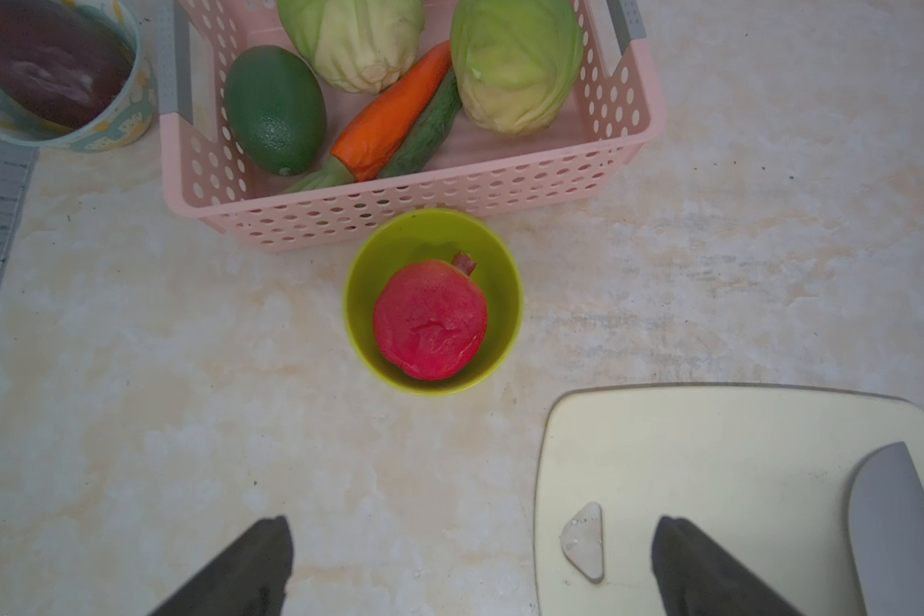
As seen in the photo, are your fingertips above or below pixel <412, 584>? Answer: Above.
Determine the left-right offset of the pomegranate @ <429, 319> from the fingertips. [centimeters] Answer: 1.5 centimeters left.
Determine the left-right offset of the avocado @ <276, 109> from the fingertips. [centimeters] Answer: 11.9 centimeters left.
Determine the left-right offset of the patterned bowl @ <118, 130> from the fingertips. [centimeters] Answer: 24.1 centimeters left.
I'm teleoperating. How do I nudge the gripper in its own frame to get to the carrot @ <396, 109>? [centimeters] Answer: 4.4 centimeters left, 7.6 centimeters up and 25.3 centimeters forward.
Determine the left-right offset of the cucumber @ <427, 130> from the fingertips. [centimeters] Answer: 2.2 centimeters left.
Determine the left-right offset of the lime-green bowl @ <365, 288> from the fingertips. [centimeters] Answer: 5.9 centimeters left.
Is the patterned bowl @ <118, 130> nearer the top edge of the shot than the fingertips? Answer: Yes.
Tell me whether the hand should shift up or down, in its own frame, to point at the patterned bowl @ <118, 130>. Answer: Up.
